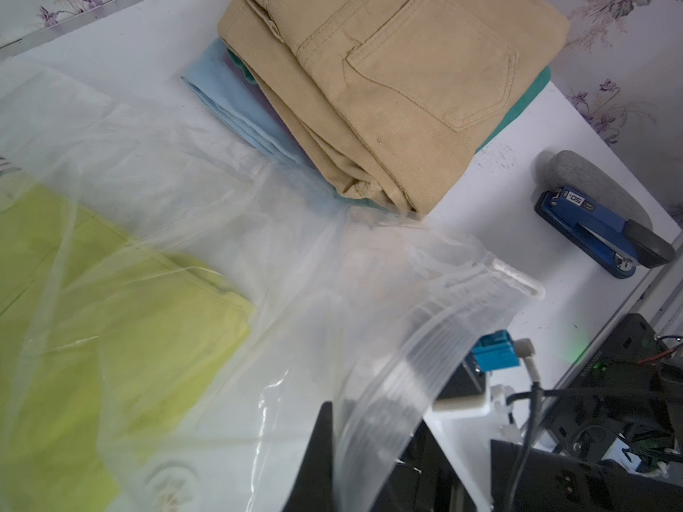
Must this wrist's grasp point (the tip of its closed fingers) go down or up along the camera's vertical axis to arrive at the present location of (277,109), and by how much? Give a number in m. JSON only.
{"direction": "up", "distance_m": 0.179}

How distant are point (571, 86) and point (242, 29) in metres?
0.553

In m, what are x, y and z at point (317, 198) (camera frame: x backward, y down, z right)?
(-0.356, -0.067, -0.030)

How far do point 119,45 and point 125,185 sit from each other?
0.185m

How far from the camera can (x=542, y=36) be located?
27.8 cm

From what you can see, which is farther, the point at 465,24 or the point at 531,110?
the point at 531,110

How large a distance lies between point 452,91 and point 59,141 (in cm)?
42.8

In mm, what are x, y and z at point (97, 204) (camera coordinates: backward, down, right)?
(-318, -54, -270)

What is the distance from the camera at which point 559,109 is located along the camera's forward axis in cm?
44.7

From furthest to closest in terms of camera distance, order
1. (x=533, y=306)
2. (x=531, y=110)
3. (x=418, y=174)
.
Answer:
(x=531, y=110), (x=533, y=306), (x=418, y=174)

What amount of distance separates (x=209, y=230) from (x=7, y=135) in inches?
9.70

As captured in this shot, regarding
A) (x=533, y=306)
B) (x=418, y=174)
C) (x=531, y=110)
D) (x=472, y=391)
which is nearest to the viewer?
(x=472, y=391)

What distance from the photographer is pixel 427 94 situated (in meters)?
0.252

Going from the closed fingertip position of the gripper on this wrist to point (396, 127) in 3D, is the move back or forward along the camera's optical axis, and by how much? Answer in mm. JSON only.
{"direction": "forward", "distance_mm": 148}

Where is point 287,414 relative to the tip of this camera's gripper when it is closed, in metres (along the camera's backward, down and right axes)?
(-0.204, 0.105, -0.056)

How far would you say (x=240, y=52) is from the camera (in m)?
0.239

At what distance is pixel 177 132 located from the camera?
0.349 metres

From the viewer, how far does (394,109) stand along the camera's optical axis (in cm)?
24.3

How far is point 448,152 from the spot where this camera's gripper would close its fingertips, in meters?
0.229

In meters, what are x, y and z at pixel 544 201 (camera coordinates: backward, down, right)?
(-0.398, -0.071, 0.282)

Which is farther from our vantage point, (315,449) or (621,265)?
(621,265)

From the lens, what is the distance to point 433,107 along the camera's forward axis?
25.1cm

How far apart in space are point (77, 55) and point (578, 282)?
70.6cm

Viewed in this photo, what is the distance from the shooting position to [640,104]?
437mm

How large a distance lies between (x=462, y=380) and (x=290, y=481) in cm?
25.2

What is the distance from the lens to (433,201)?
0.254 meters

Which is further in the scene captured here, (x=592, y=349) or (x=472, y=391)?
(x=592, y=349)
